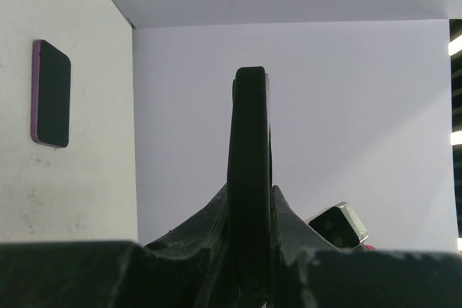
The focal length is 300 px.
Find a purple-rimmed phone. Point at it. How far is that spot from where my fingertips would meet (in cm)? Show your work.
Where the fingertips would meet: at (253, 190), depth ≈ 14.9 cm
Purple-rimmed phone: at (52, 64), depth ≈ 42.9 cm
Forward = object depth − fingertip depth = 42.9 − 14.9 = 28.0 cm
Right of the fingertips ≈ -30.4 cm
Down from the fingertips ≈ -15.0 cm
Straight-line distance = √(forward² + right² + down²) = √(28.0² + (-30.4)² + (-15.0)²) = 44.0 cm
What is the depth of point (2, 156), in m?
0.342
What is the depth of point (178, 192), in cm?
79.6
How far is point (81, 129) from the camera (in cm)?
51.0
